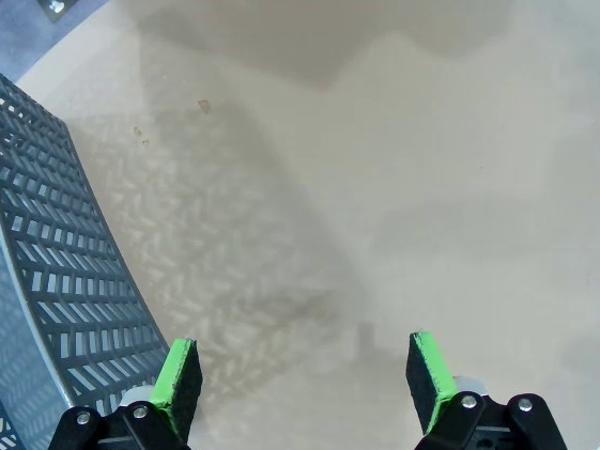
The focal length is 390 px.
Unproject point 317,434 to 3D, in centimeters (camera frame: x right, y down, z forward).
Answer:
(1.2, 14.0, 23.3)

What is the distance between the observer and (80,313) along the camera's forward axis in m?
0.179

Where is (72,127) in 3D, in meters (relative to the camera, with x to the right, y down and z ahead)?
(-0.201, -0.086, 0.294)

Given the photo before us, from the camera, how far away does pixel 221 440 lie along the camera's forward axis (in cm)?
23.9

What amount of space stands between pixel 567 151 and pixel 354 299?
0.646 ft

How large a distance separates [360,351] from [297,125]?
0.523 feet

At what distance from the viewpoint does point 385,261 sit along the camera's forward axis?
246mm

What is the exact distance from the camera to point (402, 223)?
248 millimetres

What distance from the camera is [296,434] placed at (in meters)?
0.235

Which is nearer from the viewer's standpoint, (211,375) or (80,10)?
(211,375)

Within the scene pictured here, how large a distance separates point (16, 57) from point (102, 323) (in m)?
2.053

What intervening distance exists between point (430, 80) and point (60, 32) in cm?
190.0

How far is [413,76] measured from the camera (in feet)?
0.862

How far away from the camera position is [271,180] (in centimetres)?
26.3

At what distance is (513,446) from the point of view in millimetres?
80

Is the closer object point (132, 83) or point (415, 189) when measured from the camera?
point (415, 189)

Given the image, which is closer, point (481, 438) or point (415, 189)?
point (481, 438)
